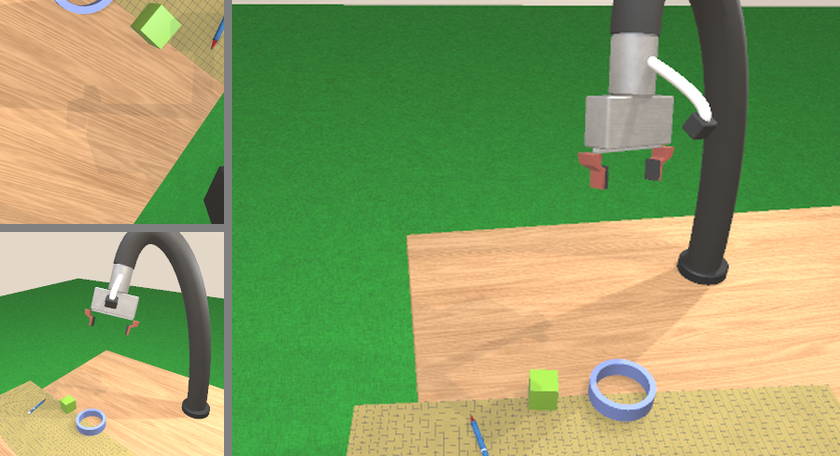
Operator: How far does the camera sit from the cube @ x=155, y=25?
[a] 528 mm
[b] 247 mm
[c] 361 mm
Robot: [c]
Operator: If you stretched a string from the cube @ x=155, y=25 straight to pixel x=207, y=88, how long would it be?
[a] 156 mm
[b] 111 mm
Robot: [a]
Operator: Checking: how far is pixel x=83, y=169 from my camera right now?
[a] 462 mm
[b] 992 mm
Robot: [a]
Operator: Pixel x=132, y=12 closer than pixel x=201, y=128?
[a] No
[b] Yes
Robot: [b]
